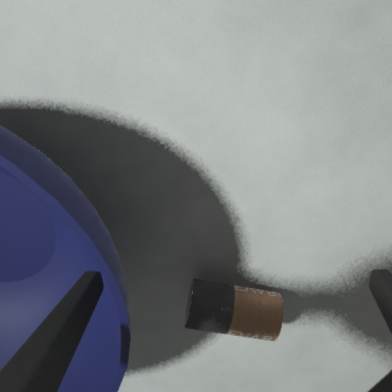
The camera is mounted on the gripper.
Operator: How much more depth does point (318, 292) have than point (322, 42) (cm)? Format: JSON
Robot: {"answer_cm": 6.5}
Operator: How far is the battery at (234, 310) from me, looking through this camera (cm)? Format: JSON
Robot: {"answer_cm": 18.1}
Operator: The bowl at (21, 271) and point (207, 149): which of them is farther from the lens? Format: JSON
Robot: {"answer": "bowl at (21, 271)"}
